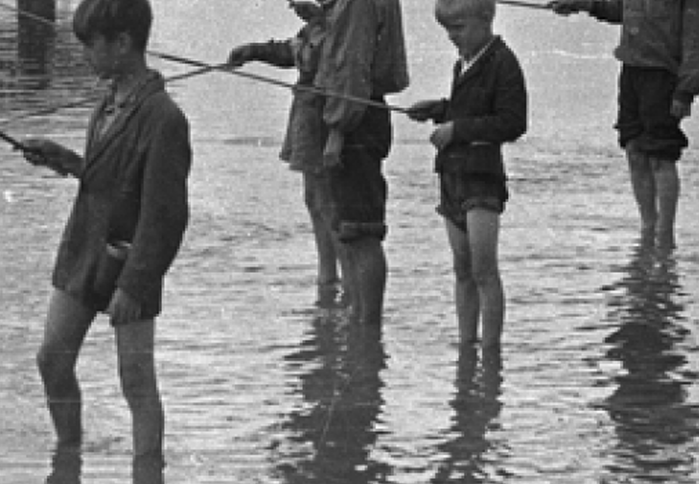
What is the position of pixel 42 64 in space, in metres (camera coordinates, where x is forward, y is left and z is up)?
(21.55, 2.87, 1.66)

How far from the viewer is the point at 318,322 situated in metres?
8.48

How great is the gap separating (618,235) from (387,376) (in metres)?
3.42

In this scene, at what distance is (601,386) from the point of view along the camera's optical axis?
743 cm

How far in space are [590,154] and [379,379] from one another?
7.21 m

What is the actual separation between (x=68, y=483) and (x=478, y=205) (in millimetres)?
2114

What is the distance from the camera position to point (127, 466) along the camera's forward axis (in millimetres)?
6294

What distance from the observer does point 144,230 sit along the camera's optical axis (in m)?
5.69

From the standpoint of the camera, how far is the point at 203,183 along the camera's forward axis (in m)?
12.7

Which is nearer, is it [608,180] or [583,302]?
[583,302]

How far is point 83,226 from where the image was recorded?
19.4 ft

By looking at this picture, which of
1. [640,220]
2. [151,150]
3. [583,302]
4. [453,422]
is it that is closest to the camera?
[151,150]

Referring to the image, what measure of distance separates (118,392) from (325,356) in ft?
2.89

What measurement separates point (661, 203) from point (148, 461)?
4.49 m

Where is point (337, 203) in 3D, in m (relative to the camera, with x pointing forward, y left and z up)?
(8.06, 0.04, 0.13)

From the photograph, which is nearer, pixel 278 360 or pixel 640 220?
pixel 278 360

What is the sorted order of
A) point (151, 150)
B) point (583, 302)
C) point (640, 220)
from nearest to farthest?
1. point (151, 150)
2. point (583, 302)
3. point (640, 220)

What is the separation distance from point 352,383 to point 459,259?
2.47 feet

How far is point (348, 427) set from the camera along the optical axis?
6.82 meters

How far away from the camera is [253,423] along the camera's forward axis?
6.86 meters

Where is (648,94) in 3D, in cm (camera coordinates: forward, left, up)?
(1027, -131, 64)

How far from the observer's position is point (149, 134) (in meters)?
5.73

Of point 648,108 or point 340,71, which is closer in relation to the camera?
point 340,71
